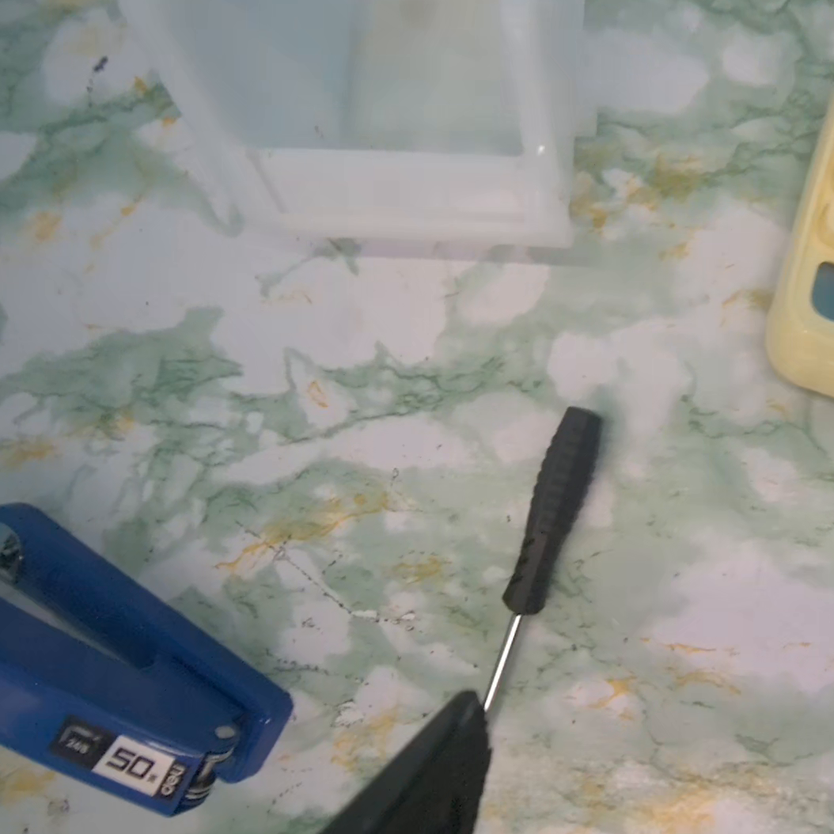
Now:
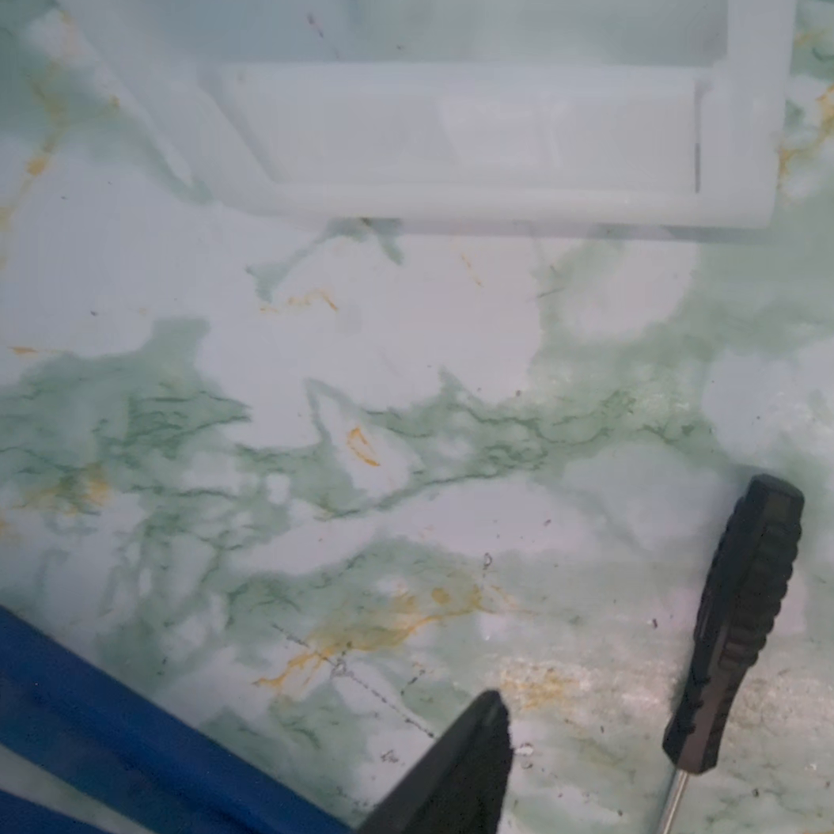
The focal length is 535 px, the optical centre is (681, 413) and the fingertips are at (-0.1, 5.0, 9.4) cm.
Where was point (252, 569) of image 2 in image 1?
[227, 480]
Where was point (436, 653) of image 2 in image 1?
[352, 542]
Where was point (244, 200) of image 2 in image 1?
[260, 223]
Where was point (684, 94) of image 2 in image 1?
[507, 168]
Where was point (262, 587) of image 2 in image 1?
[232, 493]
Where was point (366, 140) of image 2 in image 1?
[336, 189]
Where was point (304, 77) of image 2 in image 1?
[304, 154]
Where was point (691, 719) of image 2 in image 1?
[519, 573]
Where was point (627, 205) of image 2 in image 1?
[486, 231]
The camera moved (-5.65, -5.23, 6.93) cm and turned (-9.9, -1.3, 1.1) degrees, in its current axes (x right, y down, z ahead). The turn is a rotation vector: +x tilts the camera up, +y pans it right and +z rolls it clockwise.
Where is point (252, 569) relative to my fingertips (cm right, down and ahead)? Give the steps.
In image 1: (227, 480)
Lens distortion: small
With the camera's turn undone = (227, 480) rotated by (9.9, 1.3, -1.1) degrees = (251, 395)
Shift in y = 395 − 569 = -174 px
Pixels from centre = 395 − 413 = -18 px
Depth = (focal length × move down − pixels from centre × move ahead) / shift = (535 × (-5.23) − (-18) × 6.93) / (-174) = (-2798.05 − (-124.74)) / (-174) = -2673.31 / (-174) = 15.4 cm
Right of the camera ≈ -12.4 cm
Down from the camera ≈ 4.2 cm
From the fingertips = (right, down, depth) − fingertips = (-12.4, 4.2, 15.4) − (-0.1, 5.0, 9.4) = (-12.3, -0.8, 6.0) cm
If I closed now, would that point be between the fingertips? no
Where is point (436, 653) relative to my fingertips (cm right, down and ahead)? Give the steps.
In image 1: (352, 542)
Lens distortion: small
With the camera's turn undone = (352, 542) rotated by (9.9, 1.3, -1.1) degrees = (379, 452)
Shift in y = 452 − 653 = -201 px
Pixels from centre = 452 − 413 = 39 px
Depth = (focal length × move down − pixels from centre × move ahead) / shift = (535 × (-5.23) − 39 × 6.93) / (-201) = (-2798.05 − 270.27) / (-201) = -3068.32 / (-201) = 15.3 cm
Right of the camera ≈ -7.1 cm
Down from the camera ≈ 6.5 cm
From the fingertips = (right, down, depth) − fingertips = (-7.1, 6.5, 15.3) − (-0.1, 5.0, 9.4) = (-7.0, 1.5, 5.9) cm
If I closed now, would that point be between the fingertips? no
